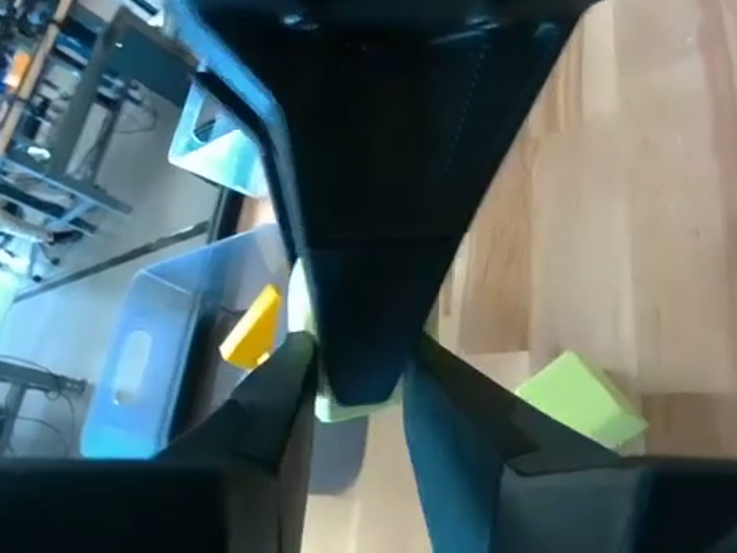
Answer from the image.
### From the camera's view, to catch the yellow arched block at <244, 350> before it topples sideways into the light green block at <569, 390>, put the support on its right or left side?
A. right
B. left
A

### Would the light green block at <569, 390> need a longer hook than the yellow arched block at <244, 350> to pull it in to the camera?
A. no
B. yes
A

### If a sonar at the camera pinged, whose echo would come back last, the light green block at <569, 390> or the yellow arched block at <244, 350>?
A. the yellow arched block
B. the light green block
A

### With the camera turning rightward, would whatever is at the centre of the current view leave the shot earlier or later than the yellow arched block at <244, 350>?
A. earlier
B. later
B

